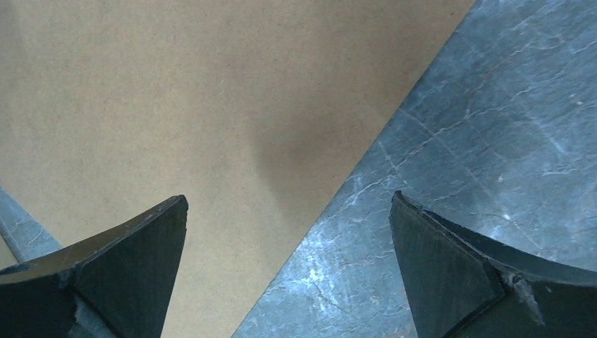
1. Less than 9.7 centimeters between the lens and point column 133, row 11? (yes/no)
no
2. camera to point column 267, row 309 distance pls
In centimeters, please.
20.1
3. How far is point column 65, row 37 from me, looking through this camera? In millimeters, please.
215
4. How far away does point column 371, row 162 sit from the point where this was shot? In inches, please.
6.6
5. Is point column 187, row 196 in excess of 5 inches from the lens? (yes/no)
yes
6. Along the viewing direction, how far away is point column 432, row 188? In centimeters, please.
16.1
